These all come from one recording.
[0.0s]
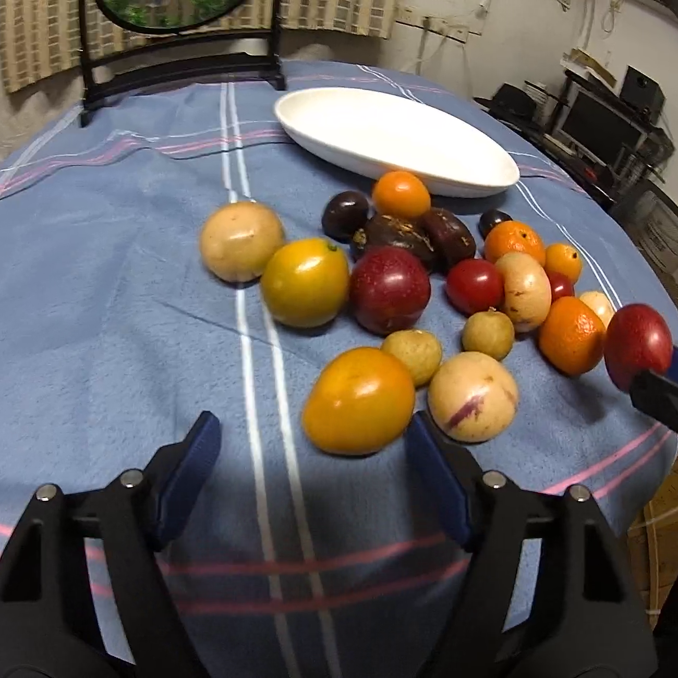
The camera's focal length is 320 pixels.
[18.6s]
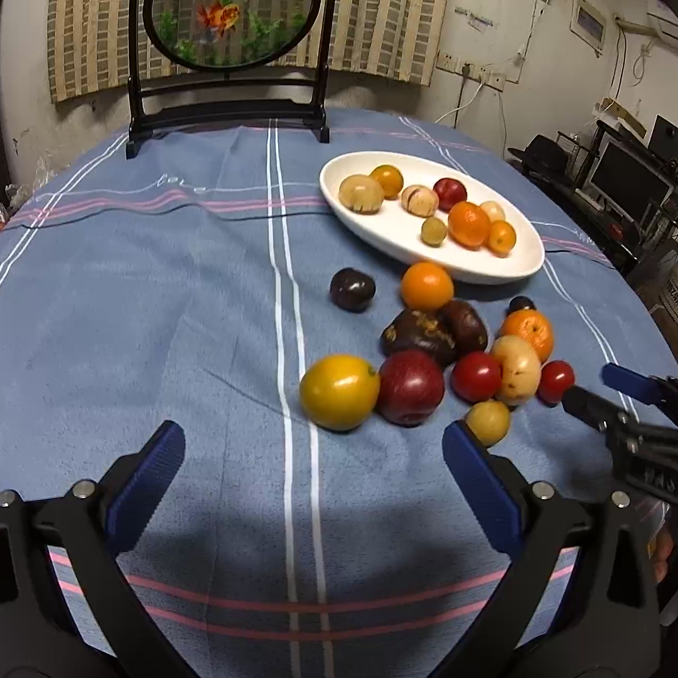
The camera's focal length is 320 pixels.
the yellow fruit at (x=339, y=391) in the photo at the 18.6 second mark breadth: 1.5 inches
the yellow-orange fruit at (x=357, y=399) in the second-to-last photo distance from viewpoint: 3.9 inches
